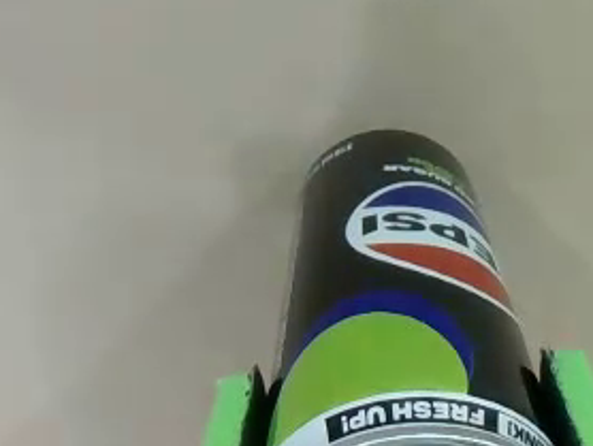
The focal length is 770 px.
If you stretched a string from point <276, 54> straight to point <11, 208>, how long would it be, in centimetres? 11.8 centimetres
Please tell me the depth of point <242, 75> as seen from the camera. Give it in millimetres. 256 millimetres
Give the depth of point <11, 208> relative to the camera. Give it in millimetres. 283 millimetres
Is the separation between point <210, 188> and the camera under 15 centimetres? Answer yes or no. no
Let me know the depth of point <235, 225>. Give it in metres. 0.274 metres
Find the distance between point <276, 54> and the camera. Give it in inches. 9.9 inches
